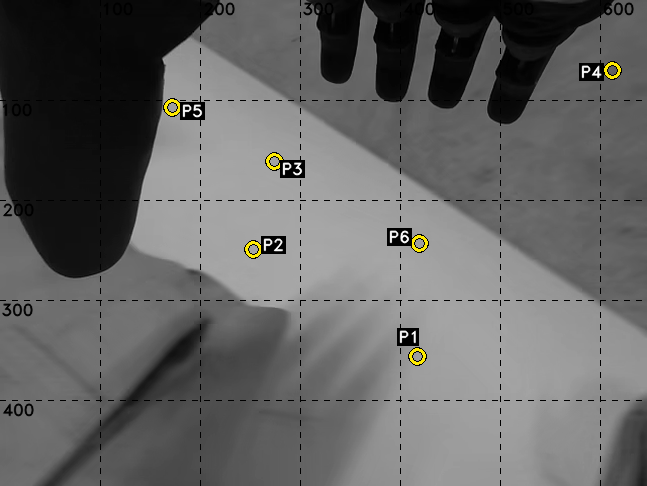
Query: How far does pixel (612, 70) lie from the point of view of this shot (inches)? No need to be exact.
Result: 20 inches.
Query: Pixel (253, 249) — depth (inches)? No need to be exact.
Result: 15 inches.
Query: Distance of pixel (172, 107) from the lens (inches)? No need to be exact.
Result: 21 inches.
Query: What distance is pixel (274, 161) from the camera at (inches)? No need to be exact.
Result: 21 inches.
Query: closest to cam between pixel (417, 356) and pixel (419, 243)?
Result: Pixel (417, 356).
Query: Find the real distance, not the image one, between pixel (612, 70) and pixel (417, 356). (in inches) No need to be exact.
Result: 18 inches.
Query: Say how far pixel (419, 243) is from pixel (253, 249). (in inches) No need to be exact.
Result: 9 inches.
